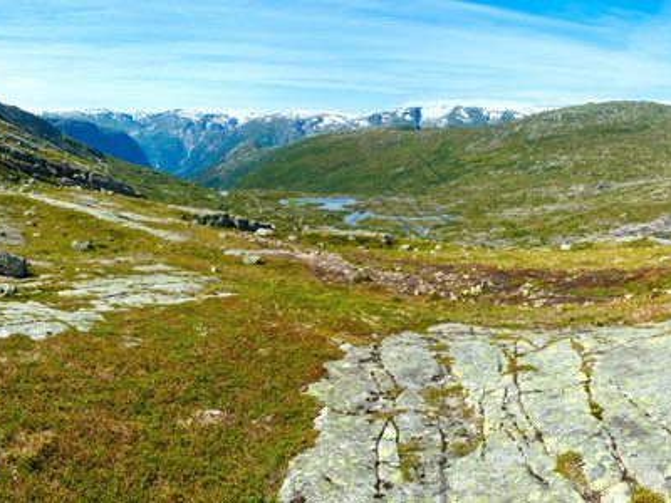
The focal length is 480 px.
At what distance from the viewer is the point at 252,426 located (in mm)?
20466

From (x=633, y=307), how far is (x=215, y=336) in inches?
1257

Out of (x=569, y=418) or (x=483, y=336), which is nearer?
(x=569, y=418)

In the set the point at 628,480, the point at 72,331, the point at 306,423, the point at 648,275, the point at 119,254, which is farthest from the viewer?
the point at 119,254

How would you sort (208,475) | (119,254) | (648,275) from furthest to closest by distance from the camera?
(119,254) → (648,275) → (208,475)

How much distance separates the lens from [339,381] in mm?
25245

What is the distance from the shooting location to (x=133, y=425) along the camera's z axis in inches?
747

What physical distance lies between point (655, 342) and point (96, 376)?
26583 mm

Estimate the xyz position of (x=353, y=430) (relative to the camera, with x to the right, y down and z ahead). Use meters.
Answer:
(0.79, 7.62, 20.40)

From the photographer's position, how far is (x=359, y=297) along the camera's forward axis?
46904mm

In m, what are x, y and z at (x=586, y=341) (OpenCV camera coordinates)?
(14.21, 5.08, 26.46)

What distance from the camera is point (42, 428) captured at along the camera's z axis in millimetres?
17452

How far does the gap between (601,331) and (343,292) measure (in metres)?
25.7

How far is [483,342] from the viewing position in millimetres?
29865

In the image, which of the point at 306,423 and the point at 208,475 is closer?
the point at 208,475

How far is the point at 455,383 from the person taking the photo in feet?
80.4

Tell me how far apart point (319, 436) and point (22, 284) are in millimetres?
29030

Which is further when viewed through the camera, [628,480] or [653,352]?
[653,352]

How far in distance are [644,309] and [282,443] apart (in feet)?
98.7

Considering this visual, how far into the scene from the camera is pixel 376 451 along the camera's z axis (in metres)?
18.7

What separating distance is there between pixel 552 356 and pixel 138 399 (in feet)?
67.0

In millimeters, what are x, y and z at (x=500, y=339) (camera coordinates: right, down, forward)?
(10680, 5678, 30388)

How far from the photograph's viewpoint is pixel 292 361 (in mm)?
26892
